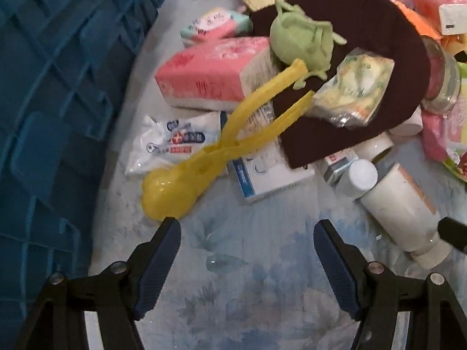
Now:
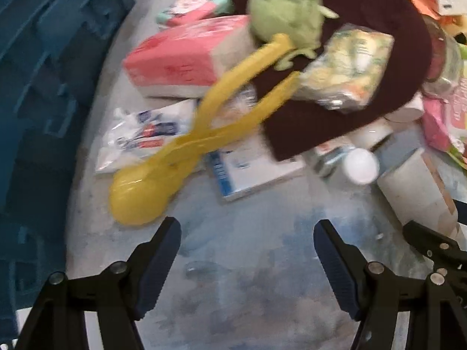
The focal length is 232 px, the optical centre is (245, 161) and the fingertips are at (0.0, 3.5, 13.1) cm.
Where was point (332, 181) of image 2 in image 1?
[338, 187]
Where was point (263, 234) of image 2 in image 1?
[278, 232]
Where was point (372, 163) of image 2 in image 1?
[373, 173]
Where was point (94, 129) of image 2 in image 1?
[123, 133]
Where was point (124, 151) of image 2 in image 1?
[154, 155]
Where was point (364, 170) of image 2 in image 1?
[366, 178]
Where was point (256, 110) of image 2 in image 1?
[274, 125]
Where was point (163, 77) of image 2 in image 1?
[193, 91]
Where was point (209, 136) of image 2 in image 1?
[233, 145]
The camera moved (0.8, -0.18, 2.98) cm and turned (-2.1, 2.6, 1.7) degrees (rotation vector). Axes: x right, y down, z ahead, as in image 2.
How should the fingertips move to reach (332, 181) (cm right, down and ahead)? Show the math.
Match in image 1: (338, 187)
Lens distortion: small
With the camera's turn undone = (338, 187) rotated by (2.1, -2.6, -1.7) degrees = (326, 175)
Disparity in x = 326 - 332 = -6 px, too small to triangulate
Estimated depth ≈ 19.0 cm
Right of the camera ≈ 7.6 cm
Down from the camera ≈ 1.7 cm
From the fingertips = (right, down, depth) - fingertips = (7.6, 1.7, 19.0) - (0.0, 3.5, 13.1) = (7.6, -1.8, 5.9) cm
Would closing now pinch that exact spot? no
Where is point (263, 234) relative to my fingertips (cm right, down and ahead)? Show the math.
Match in image 1: (278, 232)
Lens distortion: small
With the camera's turn undone = (278, 232) rotated by (2.1, -2.6, -1.7) degrees = (269, 222)
Disparity in y = 222 - 234 = -12 px
Pixels from centre = 222 - 161 = 61 px
Depth = (focal length * move down - pixels from centre * move ahead) / disparity = (232 * (-0.18) - 61 * 2.98) / (-12) = (-41.76 - 181.78) / (-12) = -223.54 / (-12) = 18.6 cm
Right of the camera ≈ 1.6 cm
Down from the camera ≈ 6.1 cm
From the fingertips = (right, down, depth) - fingertips = (1.6, 6.1, 18.6) - (0.0, 3.5, 13.1) = (1.6, 2.6, 5.5) cm
Would closing now pinch that exact spot? no
